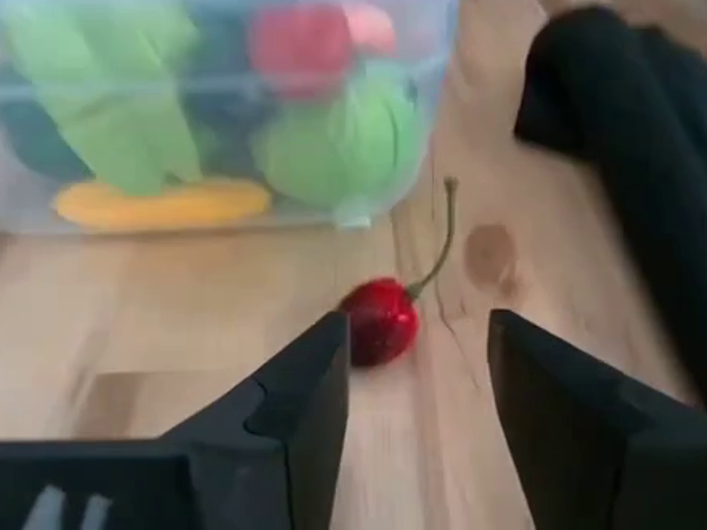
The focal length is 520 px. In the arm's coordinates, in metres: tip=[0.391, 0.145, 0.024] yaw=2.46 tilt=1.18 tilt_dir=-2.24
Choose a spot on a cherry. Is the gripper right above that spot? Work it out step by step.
Cherry: pixel (383, 320)
Going straight down, the gripper lands at: (421, 399)
Offset right in the picture ≈ -0.010 m
Offset up in the picture ≈ 0.014 m
Picture right, in the arm's axes = (cos(yaw), sin(yaw)) = (cos(2.46), sin(2.46)) = (-0.777, 0.630)
Picture up, in the arm's axes = (-sin(yaw), cos(yaw)) = (-0.630, -0.777)
Move = offset right · picture right + offset up · picture up = -0.010 · (-0.777, 0.630) + 0.014 · (-0.630, -0.777) = (-0.001, -0.017) m
Goal = tip + move = (0.391, 0.145) + (-0.001, -0.017) = (0.390, 0.128) m
Length of the move = √((-0.001)² + (-0.017)²) = 0.017 m
Lined up (within 0.02 m)? 0.017 < 0.02, so yes
